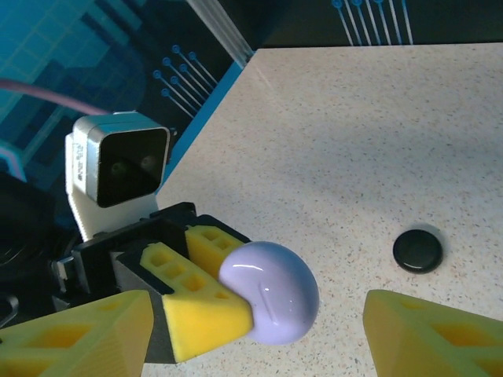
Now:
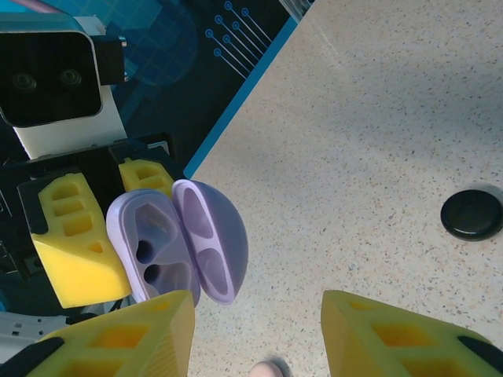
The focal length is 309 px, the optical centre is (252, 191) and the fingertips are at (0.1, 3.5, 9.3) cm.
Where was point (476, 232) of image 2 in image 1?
[423, 267]
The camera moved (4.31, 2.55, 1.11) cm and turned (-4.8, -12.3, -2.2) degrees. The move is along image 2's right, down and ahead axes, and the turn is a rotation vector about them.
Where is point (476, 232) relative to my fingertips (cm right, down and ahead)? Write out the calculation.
Same point in image 1: (423, 267)
Lens distortion: small
Corrected for the turn = (423, 267) rotated by (4.8, 12.3, 2.2) degrees = (515, 259)
Disparity in x = 515 - 476 = 39 px
Pixels from centre = 515 - 252 = 263 px
Depth = (focal length · move right - pixels from centre · move ahead) / disparity = (309 · 4.31 - 263 · 1.11) / 39 = (1331.79 - 291.93) / 39 = 1039.86 / 39 = 26.7 cm
Right of the camera ≈ 19.7 cm
Down from the camera ≈ 3.6 cm
From the fingertips = (right, down, depth) - fingertips = (19.7, 3.6, 26.7) - (0.1, 3.5, 9.3) = (19.6, 0.1, 17.4) cm
Between the fingers? no
